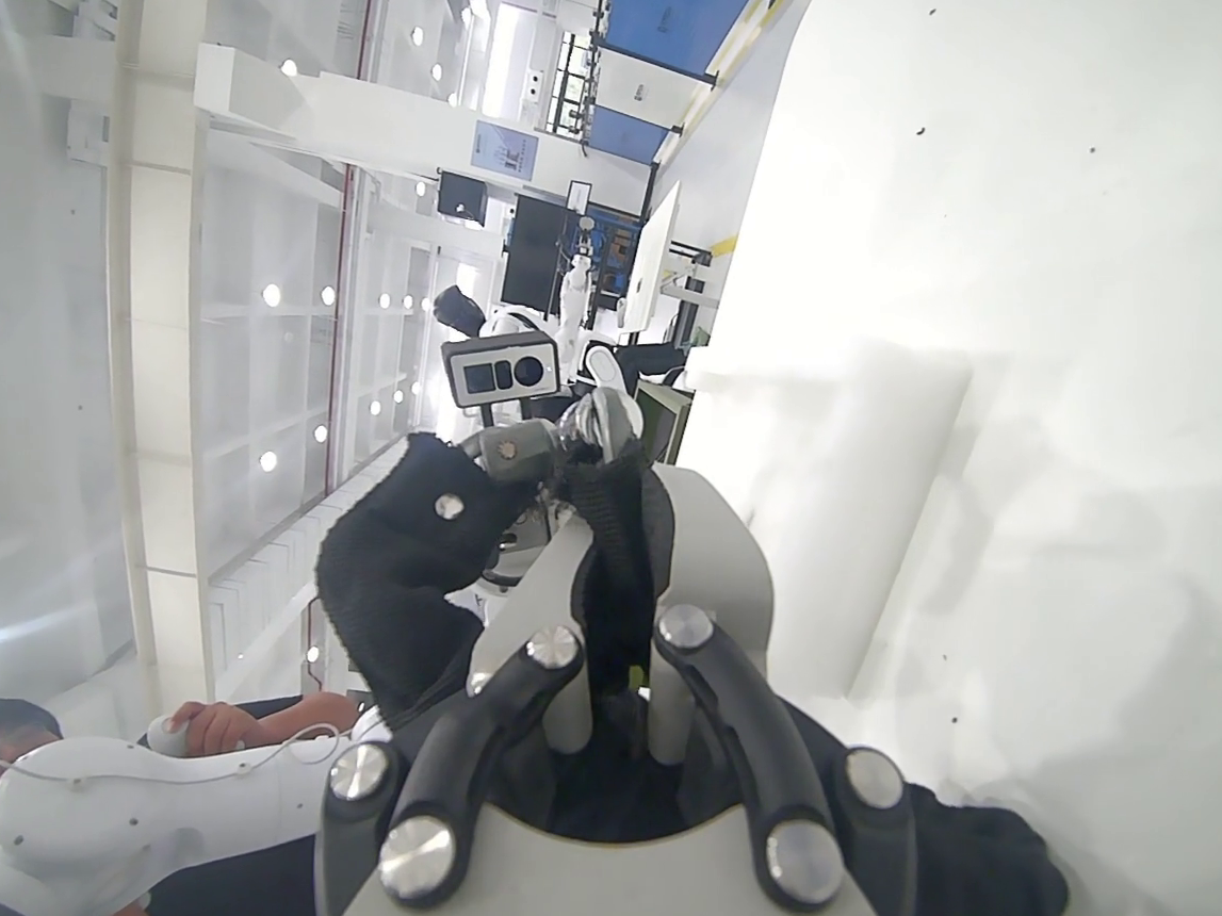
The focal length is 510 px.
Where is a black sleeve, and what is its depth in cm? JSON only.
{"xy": [391, 561], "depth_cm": 10.8}
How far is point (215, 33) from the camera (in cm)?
346.5
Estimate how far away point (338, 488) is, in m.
6.241
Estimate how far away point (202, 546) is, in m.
4.188
